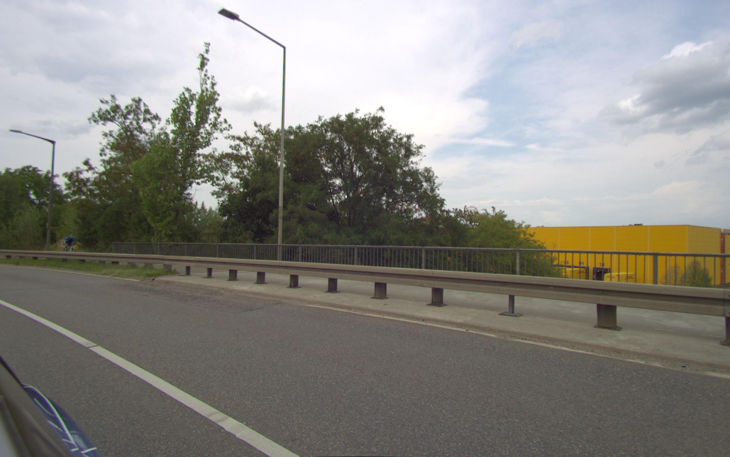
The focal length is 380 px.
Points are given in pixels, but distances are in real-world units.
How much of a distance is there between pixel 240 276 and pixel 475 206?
2932 cm

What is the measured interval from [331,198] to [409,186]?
13.2 feet

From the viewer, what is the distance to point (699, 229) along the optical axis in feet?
248

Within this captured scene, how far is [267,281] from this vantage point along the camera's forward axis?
10.1 metres

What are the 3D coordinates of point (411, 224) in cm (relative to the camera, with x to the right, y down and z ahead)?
(267, -14, 1920)

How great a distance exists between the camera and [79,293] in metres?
9.09

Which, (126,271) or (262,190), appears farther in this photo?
(262,190)

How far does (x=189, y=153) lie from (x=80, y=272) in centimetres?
781

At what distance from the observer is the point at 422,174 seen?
1983 centimetres

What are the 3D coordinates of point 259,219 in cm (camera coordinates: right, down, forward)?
(-545, -44, 2070)

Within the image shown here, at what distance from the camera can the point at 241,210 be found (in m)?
20.6

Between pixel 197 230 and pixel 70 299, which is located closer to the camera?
pixel 70 299

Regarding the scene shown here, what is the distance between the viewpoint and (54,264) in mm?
17762

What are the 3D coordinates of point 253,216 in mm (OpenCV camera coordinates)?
(-5840, -559, 20844)

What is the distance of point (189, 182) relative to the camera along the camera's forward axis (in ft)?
64.7

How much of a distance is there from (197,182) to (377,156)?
9.63 metres

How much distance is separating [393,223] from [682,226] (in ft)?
276

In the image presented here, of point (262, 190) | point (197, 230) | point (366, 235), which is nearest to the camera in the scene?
point (366, 235)

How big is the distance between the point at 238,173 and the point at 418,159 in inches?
428

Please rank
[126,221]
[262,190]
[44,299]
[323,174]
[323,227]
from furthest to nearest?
[126,221] → [323,174] → [262,190] → [323,227] → [44,299]

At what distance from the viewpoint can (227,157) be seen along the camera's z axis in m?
23.2

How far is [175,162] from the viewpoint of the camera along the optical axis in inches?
727

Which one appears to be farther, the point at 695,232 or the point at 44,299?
the point at 695,232
